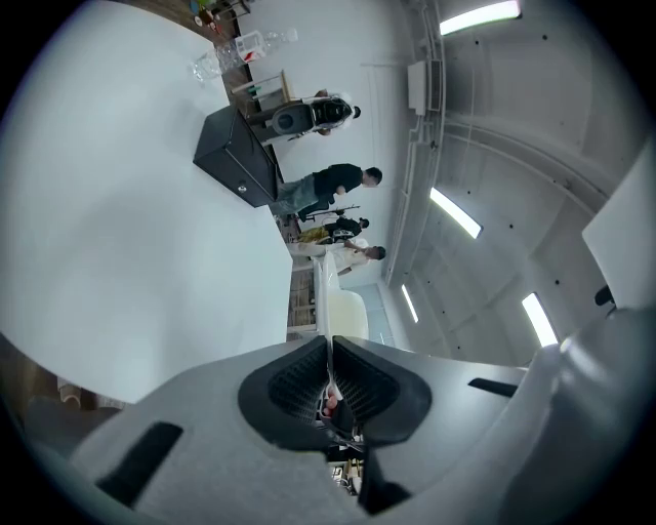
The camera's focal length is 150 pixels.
Prompt: Could you figure out which of the spot at pixel (277, 273) and the spot at pixel (414, 247) is farther away? Reply in plain English.
Response: The spot at pixel (414, 247) is farther.

Prompt: How far is the spot at pixel (277, 273) from the spot at pixel (393, 277), in meters? Reply in plain English.
Response: 5.00 meters

Prompt: Let me know the depth of the spot at pixel (393, 277). Use meters. Reply in plain English.
Response: I'd estimate 4.92 meters.

